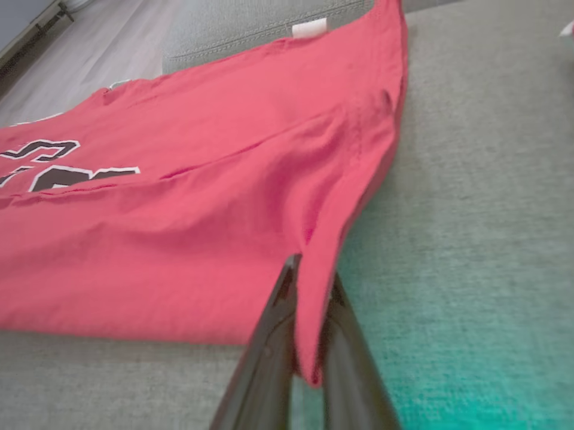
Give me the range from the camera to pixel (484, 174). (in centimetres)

Around 10.8 centimetres

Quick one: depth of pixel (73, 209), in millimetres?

Around 156 millimetres

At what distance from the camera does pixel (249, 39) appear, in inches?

Around 15.0 inches

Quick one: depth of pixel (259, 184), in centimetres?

Around 11.4 centimetres

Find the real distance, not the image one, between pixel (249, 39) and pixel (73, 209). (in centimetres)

Around 31.6 centimetres

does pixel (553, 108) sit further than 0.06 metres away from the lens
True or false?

True

